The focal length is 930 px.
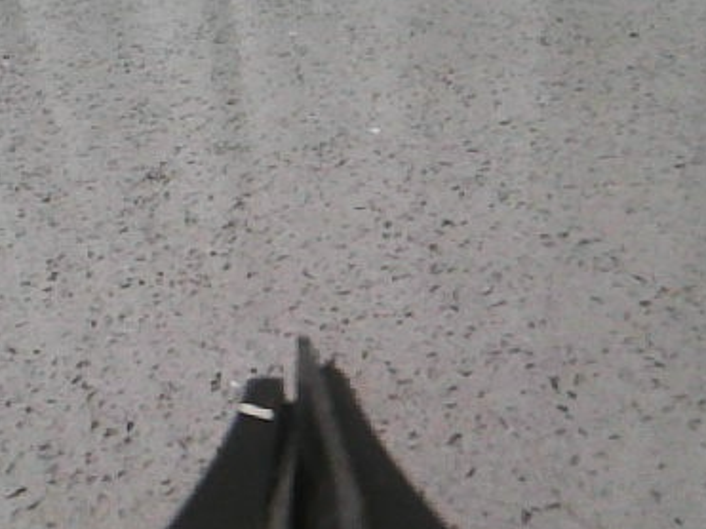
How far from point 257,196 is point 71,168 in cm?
6.1

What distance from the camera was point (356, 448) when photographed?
9.5 cm

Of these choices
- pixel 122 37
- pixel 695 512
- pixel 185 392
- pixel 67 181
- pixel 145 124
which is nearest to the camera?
pixel 695 512

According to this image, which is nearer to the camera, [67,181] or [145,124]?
[67,181]

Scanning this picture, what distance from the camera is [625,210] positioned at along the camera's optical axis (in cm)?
24.2

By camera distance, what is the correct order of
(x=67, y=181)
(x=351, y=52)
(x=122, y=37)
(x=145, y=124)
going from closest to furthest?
(x=67, y=181)
(x=145, y=124)
(x=351, y=52)
(x=122, y=37)

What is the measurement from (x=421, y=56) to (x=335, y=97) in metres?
0.039

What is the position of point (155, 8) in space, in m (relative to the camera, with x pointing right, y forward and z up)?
(-0.080, 0.370, 0.104)

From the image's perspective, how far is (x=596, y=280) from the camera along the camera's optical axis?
0.725 feet

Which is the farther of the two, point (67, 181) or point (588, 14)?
point (588, 14)

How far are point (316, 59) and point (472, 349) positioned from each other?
15.1 cm

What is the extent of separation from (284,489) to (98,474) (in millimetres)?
107

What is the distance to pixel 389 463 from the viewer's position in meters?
0.092

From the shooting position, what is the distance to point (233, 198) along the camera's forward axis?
10.07 inches

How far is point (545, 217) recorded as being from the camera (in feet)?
0.789

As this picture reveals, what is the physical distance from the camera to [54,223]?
0.251 meters

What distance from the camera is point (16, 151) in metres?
0.283

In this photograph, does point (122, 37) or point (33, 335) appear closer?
point (33, 335)

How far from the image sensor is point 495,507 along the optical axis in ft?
0.570

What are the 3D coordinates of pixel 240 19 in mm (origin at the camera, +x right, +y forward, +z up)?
(-43, 353, 94)

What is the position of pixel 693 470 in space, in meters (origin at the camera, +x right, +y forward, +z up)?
(0.061, 0.178, -0.037)

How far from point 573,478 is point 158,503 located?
0.076 meters

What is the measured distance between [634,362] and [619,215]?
0.170 ft
